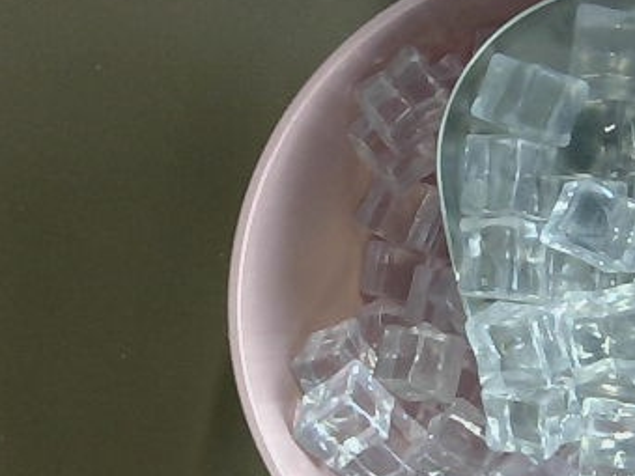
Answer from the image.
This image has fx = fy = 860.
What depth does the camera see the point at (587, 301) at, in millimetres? about 249 mm
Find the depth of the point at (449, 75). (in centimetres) about 26.9 cm
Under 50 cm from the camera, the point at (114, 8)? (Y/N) Y
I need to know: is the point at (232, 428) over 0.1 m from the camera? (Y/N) Y
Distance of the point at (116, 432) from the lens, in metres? about 0.337 m
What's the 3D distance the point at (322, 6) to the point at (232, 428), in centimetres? about 16.7 cm
